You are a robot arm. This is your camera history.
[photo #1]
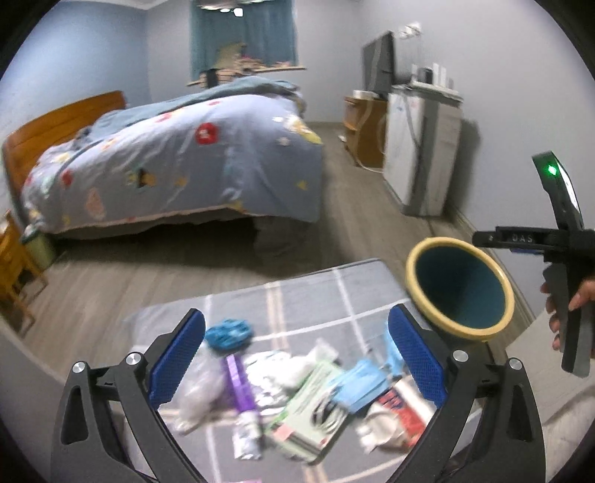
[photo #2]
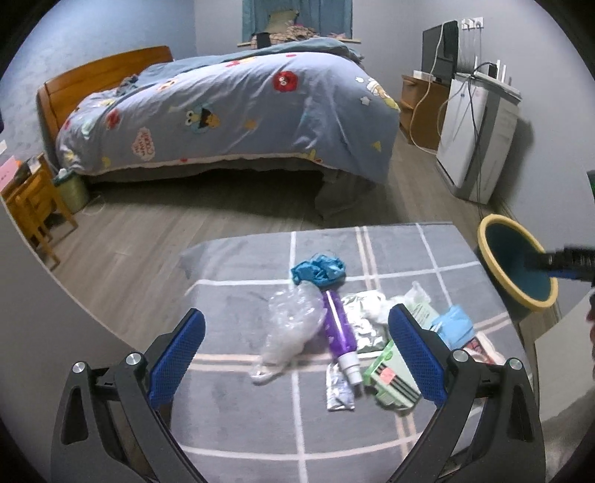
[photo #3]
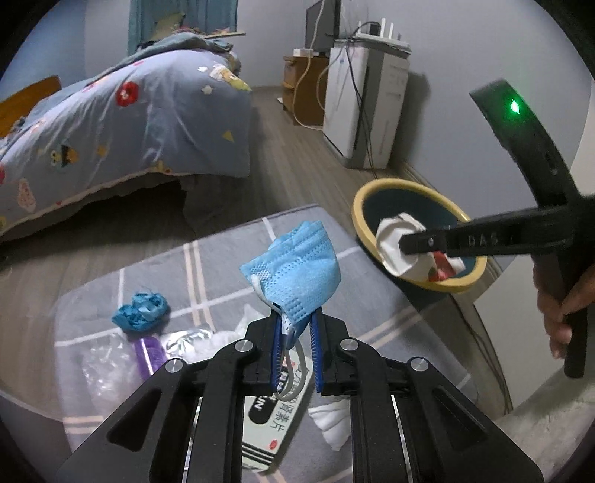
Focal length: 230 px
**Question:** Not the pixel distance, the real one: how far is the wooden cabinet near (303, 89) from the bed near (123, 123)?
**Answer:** approx. 1.157 m

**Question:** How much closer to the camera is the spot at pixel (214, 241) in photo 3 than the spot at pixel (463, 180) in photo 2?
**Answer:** 0.514 m

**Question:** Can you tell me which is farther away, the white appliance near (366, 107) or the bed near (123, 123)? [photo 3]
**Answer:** the white appliance

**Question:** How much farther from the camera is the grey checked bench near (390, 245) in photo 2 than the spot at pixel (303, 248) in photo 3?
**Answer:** 0.260 m

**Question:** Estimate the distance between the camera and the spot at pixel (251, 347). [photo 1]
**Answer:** approx. 0.326 m

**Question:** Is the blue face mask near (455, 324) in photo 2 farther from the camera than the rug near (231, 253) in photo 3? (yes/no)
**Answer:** no

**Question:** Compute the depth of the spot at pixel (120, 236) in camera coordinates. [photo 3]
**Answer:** approx. 0.626 m

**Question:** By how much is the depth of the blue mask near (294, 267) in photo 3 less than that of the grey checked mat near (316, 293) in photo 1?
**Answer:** 0.290 m

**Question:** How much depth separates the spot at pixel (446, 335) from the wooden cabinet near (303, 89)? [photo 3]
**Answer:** approx. 0.757 m

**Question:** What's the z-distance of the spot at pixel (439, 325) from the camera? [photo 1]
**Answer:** approx. 0.301 m

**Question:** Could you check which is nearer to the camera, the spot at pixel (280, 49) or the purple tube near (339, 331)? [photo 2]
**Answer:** the purple tube near (339, 331)

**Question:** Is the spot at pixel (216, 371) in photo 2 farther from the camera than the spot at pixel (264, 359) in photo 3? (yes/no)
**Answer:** yes

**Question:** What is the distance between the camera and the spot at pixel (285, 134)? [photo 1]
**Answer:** approx. 0.594 m

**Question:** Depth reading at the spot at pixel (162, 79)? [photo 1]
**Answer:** approx. 2.256 m

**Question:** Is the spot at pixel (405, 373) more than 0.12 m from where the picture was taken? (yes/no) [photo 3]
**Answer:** no

